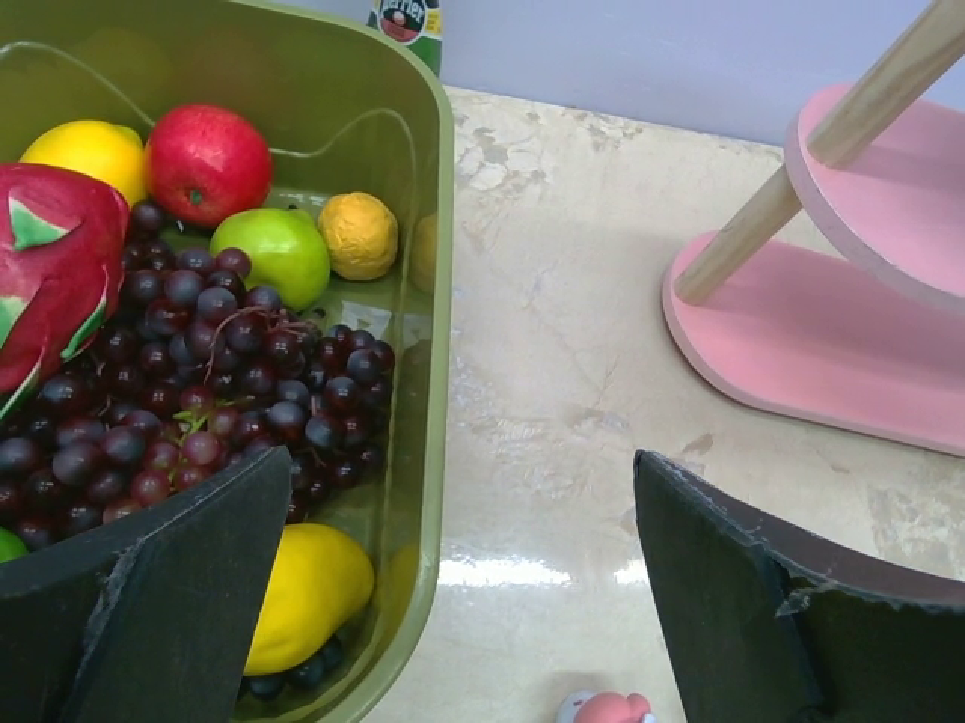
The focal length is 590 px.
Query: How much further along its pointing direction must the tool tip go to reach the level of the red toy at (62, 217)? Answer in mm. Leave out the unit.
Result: 156
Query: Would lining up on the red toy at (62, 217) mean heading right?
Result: no
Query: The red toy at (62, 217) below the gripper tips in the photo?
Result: no
